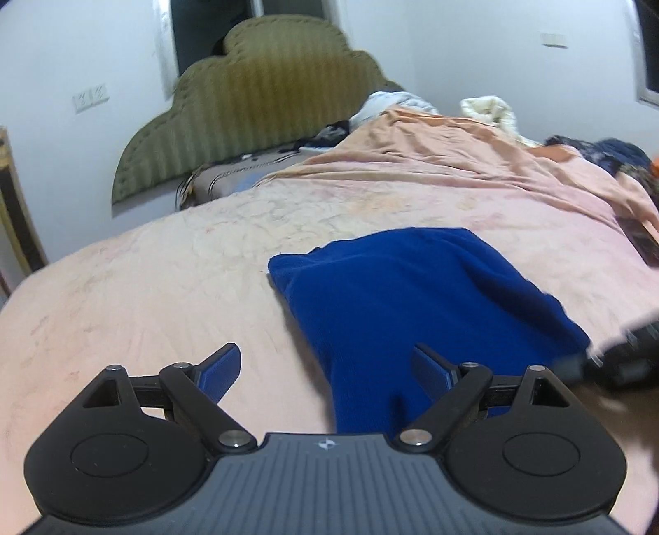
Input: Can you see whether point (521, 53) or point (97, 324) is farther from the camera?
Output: Point (521, 53) lies farther out.
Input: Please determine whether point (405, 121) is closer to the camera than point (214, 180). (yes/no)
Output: Yes.
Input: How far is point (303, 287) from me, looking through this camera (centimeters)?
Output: Approximately 27.6 centimetres.
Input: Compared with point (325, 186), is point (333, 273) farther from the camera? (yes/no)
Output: No.
